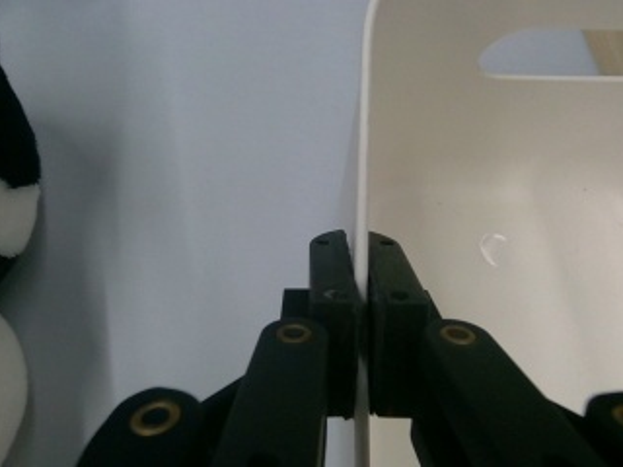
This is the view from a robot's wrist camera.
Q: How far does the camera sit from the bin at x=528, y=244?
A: 21.9 centimeters.
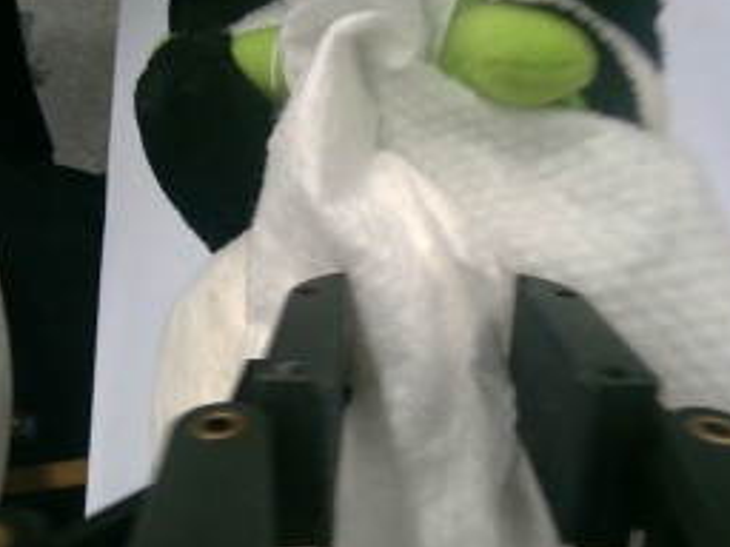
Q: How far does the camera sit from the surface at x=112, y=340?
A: 22.4 centimeters.
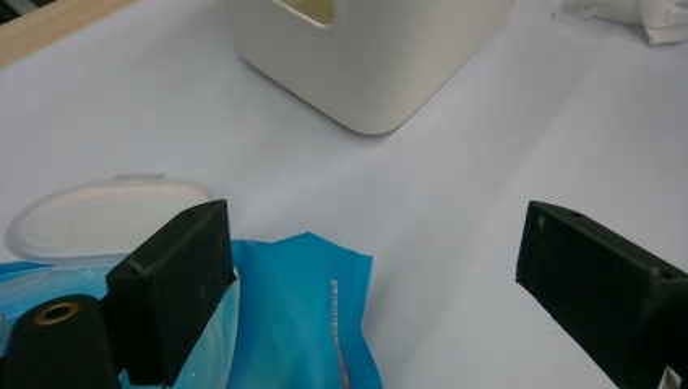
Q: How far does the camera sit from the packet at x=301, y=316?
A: 15.1 centimeters.
